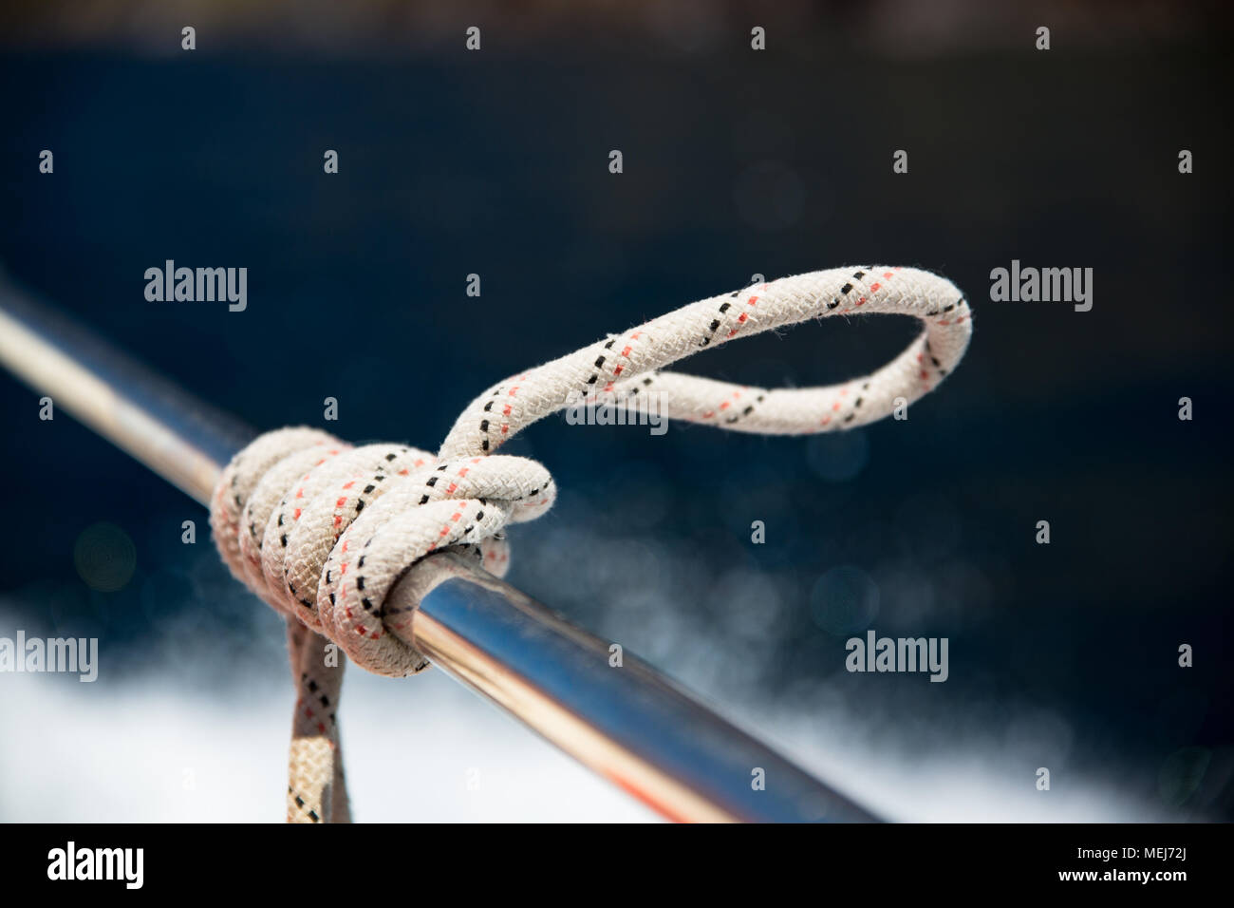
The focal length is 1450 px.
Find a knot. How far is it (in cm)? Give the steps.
Pixel: (469, 494)
Edges: (266, 599), (944, 278)
Apparent size = √((944 - 266)² + (599 - 278)²) = 750 px
Real size ≈ 17.5 cm
Distance from the camera = focal length · real size / apparent size = 1450 · 17.5 / 750 = 33.8 cm
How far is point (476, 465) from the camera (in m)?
0.333
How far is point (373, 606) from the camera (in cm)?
32.0
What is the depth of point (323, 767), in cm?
35.6
